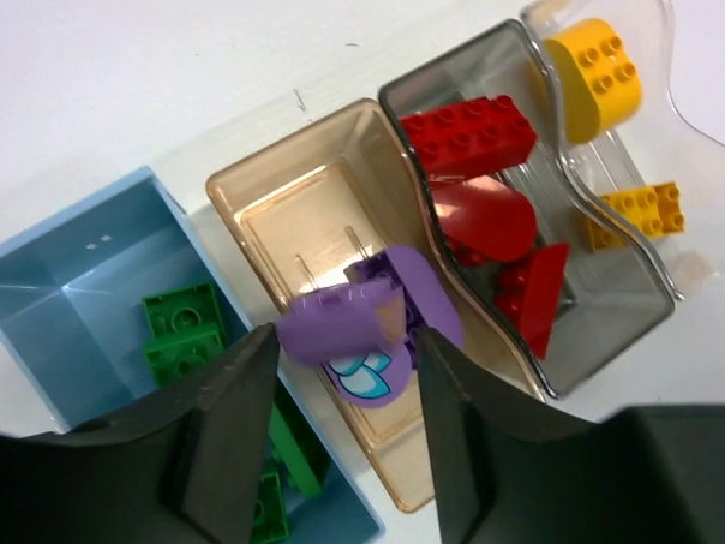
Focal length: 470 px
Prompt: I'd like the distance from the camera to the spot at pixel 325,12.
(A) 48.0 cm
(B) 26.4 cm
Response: B

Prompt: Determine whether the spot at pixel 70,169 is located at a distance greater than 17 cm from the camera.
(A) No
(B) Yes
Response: B

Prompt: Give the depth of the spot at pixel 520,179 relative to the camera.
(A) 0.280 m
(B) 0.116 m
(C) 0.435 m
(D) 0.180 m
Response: A

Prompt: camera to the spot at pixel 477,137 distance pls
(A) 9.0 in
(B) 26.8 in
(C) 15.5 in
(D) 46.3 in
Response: A

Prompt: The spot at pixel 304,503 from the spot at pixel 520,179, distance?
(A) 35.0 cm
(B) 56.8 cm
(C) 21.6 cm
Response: C

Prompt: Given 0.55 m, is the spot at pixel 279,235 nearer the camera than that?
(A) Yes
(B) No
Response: A

